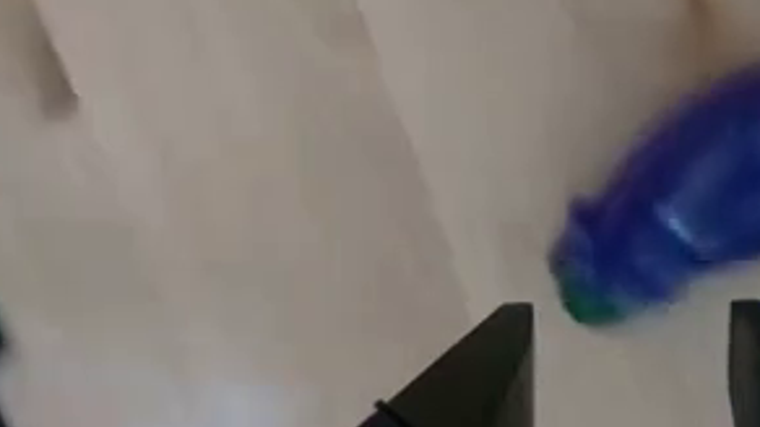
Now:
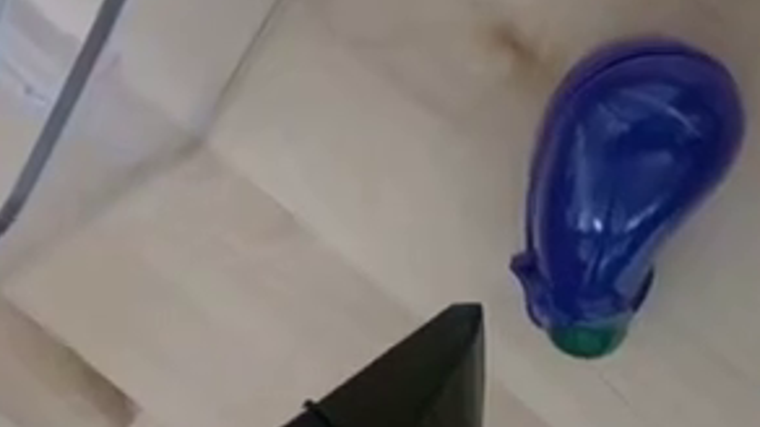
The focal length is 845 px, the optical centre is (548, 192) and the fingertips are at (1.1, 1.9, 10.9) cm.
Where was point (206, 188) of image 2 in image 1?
out of view
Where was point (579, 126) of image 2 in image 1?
[732, 127]
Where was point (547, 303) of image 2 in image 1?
[587, 257]
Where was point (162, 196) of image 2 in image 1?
out of view
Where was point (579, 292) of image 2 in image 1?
[624, 265]
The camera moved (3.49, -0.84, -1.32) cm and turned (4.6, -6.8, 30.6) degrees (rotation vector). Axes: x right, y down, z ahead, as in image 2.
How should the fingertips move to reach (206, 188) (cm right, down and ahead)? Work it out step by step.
Same point in image 1: out of view, so can't triangulate
Depth by eye ≈ 21.5 cm
Right of the camera = (x - centre x) × depth / focal length = (206 - 548) × 21.5 / 845 = -8.7 cm
Down from the camera = (y - centre y) × depth / focal length = (188 - 192) × 21.5 / 845 = -0.1 cm
From the fingertips = (right, down, depth) - fingertips = (-8.7, -0.1, 21.5) - (1.1, 1.9, 10.9) = (-9.8, -2.0, 10.6) cm
Would closing now pinch that exact spot? no
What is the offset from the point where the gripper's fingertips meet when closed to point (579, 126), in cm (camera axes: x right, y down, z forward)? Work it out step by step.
Same point in image 1: (732, 127)
Lens distortion: small
Corrected for the turn = (732, 127) rotated by (-4.6, 6.8, -30.6) degrees = (791, 78)
Parallax in x = 791 - 579 = 212 px
Pixels from centre = 791 - 548 = 243 px
Depth = (focal length × move right - pixels from centre × move ahead) / parallax = (845 × 3.49 - 243 × (-1.32)) / 212 = (2949.05 - (-320.76)) / 212 = 3269.81 / 212 = 15.4 cm
Right of the camera = (x - centre x) × depth / focal length = (579 - 548) × 15.4 / 845 = 0.6 cm
Down from the camera = (y - centre y) × depth / focal length = (126 - 192) × 15.4 / 845 = -1.2 cm
From the fingertips = (right, down, depth) - fingertips = (0.6, -1.2, 15.4) - (1.1, 1.9, 10.9) = (-0.5, -3.1, 4.5) cm
Would closing now pinch that exact spot? no
